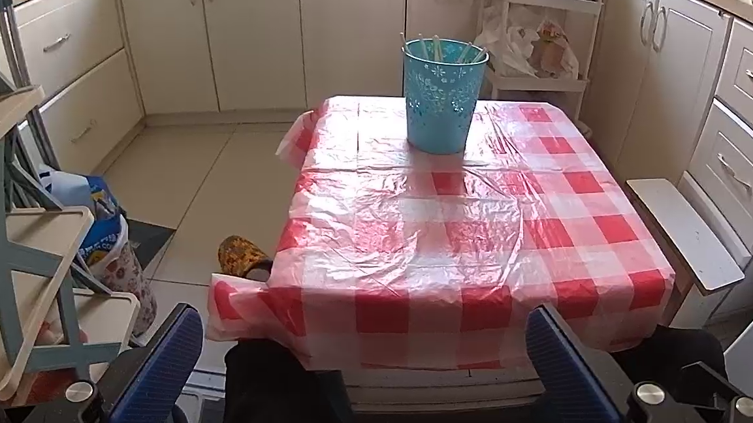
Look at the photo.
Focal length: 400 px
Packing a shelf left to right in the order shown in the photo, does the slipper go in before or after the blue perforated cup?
Before.
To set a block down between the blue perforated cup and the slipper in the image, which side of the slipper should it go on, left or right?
Right.
